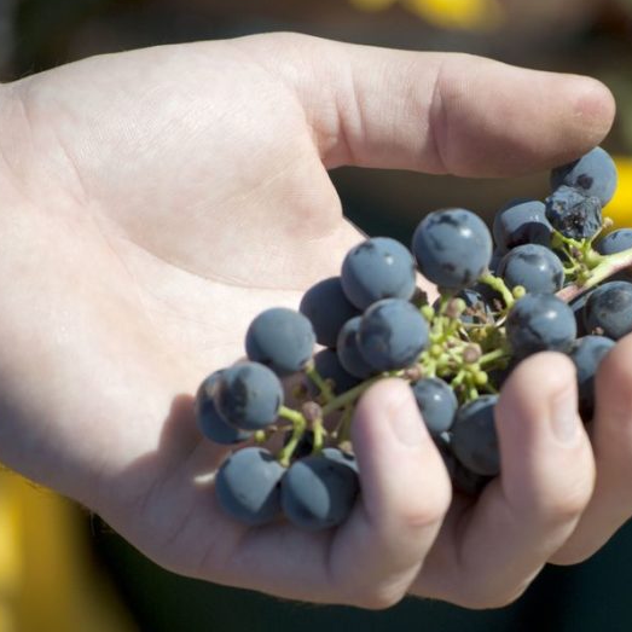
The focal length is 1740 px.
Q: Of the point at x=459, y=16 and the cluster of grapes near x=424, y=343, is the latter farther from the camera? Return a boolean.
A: False
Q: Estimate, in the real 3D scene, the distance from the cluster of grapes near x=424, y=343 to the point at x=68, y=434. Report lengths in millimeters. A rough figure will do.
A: 84
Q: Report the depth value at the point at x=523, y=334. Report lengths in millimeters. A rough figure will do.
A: 339
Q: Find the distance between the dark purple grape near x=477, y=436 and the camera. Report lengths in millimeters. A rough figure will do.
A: 338
